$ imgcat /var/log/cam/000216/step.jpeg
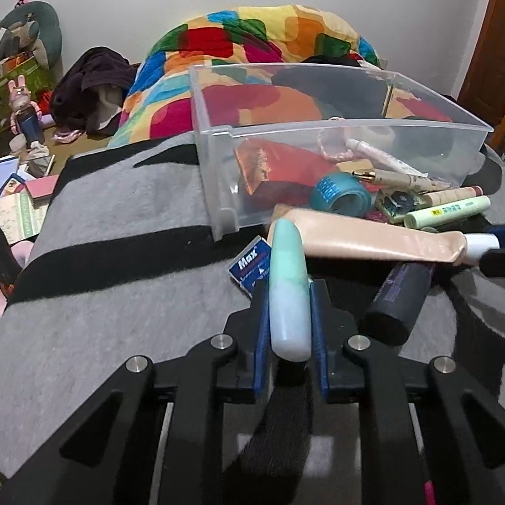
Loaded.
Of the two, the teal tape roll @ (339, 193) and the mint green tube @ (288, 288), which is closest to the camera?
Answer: The closer one is the mint green tube.
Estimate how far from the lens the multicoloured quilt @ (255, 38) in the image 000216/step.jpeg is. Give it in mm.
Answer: It's about 731 mm away.
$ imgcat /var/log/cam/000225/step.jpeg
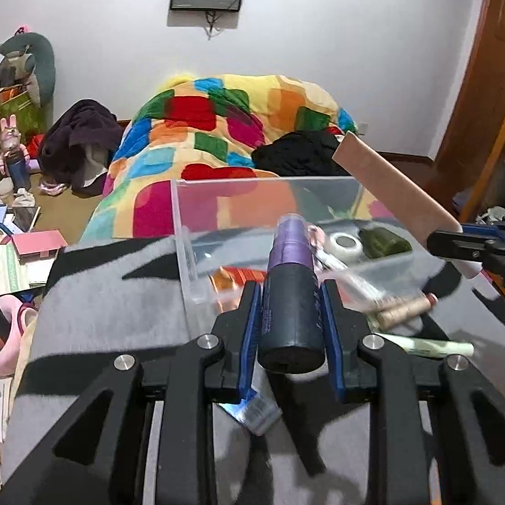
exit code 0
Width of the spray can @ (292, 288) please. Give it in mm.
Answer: Probably around 22 mm.
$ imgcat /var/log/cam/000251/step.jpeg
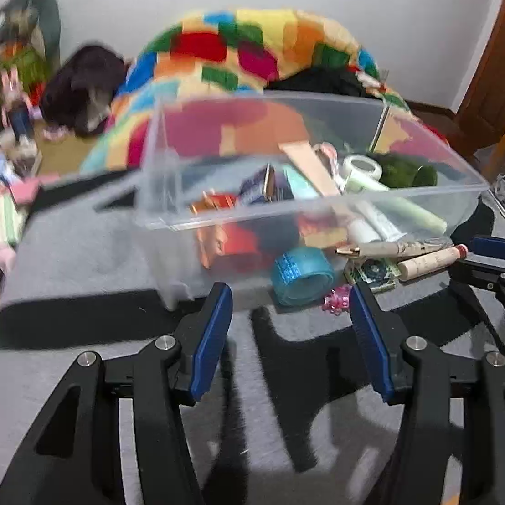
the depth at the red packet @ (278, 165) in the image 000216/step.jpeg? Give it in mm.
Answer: 159 mm from the camera.
